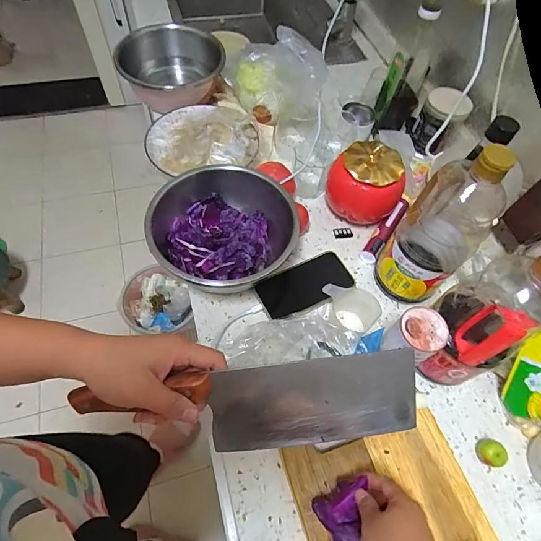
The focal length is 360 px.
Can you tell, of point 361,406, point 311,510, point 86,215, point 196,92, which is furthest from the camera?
point 86,215

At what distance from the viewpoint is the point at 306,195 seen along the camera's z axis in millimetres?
687

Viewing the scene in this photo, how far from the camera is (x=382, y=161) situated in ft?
1.92

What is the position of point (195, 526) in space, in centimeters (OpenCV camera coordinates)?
(-21.5, 73.6, 104.5)

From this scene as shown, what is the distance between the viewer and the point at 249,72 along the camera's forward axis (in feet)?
2.29

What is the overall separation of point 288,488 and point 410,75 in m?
0.73

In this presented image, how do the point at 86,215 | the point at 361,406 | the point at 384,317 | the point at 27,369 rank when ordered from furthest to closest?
the point at 86,215, the point at 384,317, the point at 361,406, the point at 27,369

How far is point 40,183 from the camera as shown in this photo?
5.289 feet

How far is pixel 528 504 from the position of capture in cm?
45.0

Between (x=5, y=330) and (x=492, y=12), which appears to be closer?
(x=5, y=330)

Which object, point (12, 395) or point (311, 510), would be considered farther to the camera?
point (12, 395)

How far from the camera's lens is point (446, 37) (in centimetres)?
70.3

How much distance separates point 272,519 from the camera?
0.42m

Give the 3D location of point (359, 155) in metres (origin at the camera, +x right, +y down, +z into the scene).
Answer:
(0.143, -0.184, 0.581)

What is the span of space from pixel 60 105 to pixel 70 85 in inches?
4.55

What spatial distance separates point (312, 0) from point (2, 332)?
3.829 feet

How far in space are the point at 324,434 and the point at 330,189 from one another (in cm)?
40.7

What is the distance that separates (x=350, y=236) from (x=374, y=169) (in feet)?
0.39

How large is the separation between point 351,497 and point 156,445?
2.797 feet

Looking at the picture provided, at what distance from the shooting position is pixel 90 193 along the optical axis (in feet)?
5.37

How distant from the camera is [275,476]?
442 millimetres

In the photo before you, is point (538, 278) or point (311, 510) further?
point (311, 510)

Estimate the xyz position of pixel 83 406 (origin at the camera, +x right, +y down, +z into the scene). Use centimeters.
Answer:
(-16.4, 11.9, 31.9)
